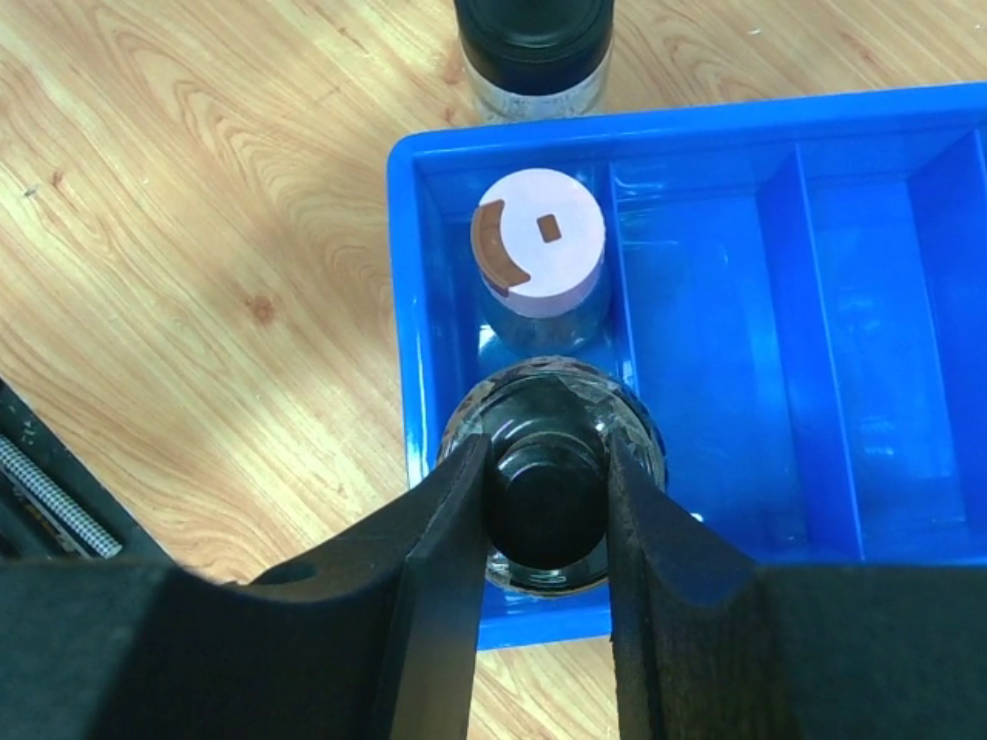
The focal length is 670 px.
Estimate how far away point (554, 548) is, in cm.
12.7
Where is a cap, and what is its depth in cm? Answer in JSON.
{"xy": [538, 222], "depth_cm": 23.0}
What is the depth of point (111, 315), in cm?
33.7
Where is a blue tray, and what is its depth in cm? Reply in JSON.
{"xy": [821, 339], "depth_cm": 28.6}
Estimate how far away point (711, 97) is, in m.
0.36
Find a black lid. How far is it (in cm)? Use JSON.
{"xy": [535, 42], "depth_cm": 24.5}
